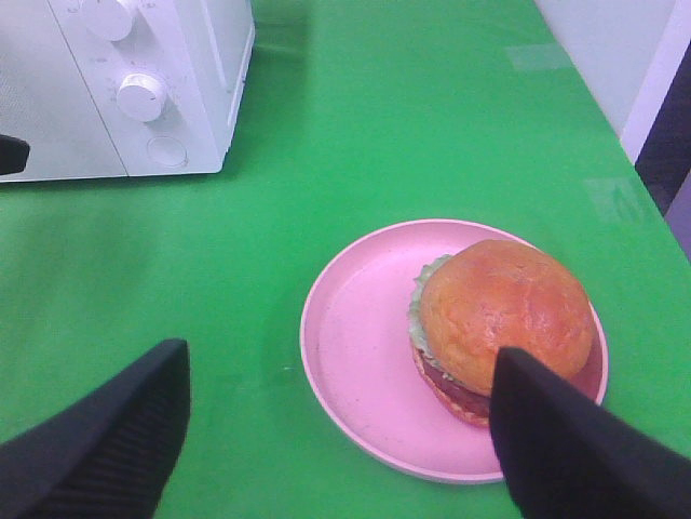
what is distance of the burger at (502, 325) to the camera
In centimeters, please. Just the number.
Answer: 30.6
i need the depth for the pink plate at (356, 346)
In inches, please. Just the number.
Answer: 15.8
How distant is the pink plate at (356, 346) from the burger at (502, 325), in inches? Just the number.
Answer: 5.1
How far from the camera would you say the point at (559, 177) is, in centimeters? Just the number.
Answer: 51.4
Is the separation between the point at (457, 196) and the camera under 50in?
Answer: yes
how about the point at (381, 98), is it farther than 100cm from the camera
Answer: no
